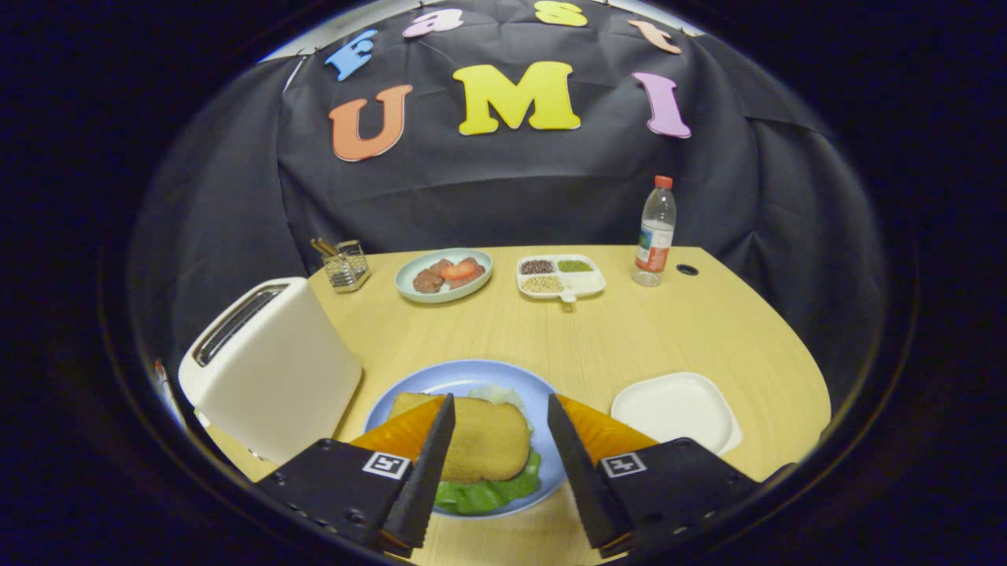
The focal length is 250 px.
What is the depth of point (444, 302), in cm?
44.0
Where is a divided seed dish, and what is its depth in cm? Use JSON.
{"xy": [560, 276], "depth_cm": 46.6}
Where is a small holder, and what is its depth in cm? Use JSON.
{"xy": [344, 265], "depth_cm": 45.4}
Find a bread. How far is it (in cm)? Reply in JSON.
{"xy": [484, 438], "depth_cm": 16.8}
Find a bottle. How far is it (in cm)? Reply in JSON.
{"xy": [654, 232], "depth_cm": 37.8}
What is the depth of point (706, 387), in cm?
20.1
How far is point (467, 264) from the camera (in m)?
0.514
